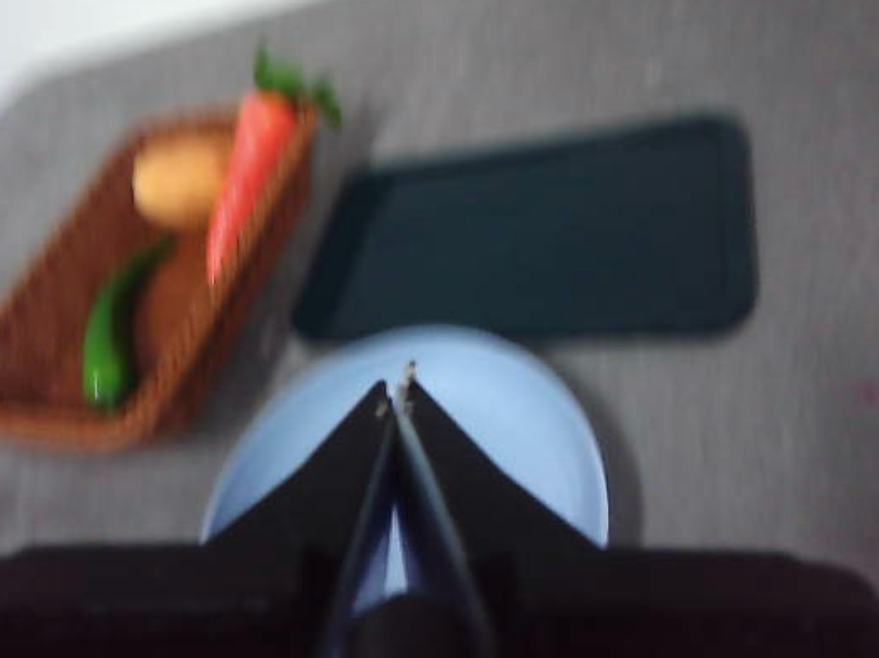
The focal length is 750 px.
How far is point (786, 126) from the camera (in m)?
0.427
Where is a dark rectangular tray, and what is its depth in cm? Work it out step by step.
Location: (550, 232)
Edge pixels: (324, 234), (754, 224)
Apparent size = √((754 − 324)² + (234 − 224)²) = 430 px
Actual size ≈ 27.0 cm
Depth = focal length × actual size ÷ apparent size = 750 × 27.0 ÷ 430 = 47.1 cm
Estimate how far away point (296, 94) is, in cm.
54.2
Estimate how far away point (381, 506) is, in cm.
10.4
